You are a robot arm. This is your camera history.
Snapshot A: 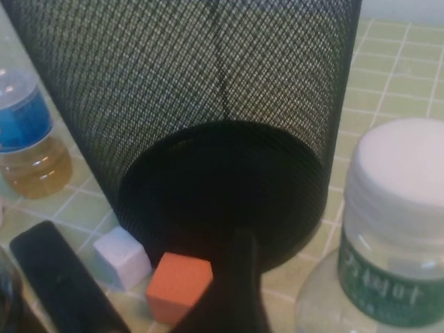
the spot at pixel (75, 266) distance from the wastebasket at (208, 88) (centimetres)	18.3
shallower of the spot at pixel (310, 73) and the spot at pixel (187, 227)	spot at pixel (310, 73)
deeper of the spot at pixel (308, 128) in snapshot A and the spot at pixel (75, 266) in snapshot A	spot at pixel (75, 266) in snapshot A
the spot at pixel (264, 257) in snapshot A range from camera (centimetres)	33.4
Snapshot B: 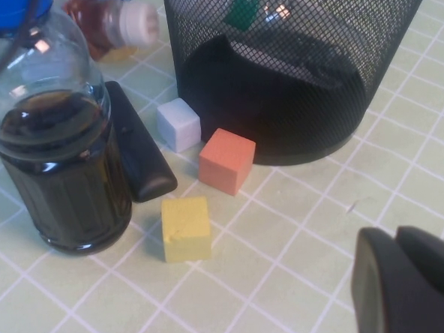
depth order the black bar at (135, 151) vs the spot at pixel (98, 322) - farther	black bar at (135, 151)
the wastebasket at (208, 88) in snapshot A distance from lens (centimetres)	25.4
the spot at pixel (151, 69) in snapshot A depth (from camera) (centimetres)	24.5
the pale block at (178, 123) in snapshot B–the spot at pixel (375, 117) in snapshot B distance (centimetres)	19.6
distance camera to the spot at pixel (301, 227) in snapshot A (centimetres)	34.4
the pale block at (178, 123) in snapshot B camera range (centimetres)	38.5
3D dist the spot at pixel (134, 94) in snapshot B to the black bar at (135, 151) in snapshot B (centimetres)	9.3
